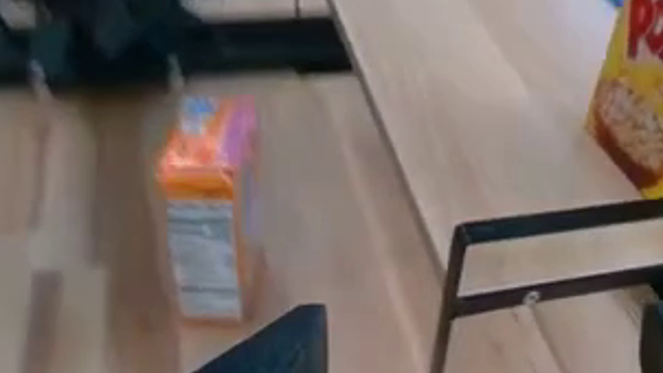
In this picture, how far from the camera is point (143,139) (centimetres)? No need to be exact. Format: JSON
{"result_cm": 60}

What is the depth value of point (499,317) (centimetres)? No need to be exact. Format: JSON
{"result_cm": 46}

depth check: point (578,27) vs point (29,207), which is farther
Format: JSON
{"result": "point (29,207)"}

quick q: point (1,249) farther from cam than point (387,141)? Format: JSON
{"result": true}

Point (253,3): less than 200 cm from camera? Format: JSON
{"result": true}

In the actual world, point (387,141) is how far from point (578,27) (centimetres)? No need to be exact. Format: JSON
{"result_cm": 19}

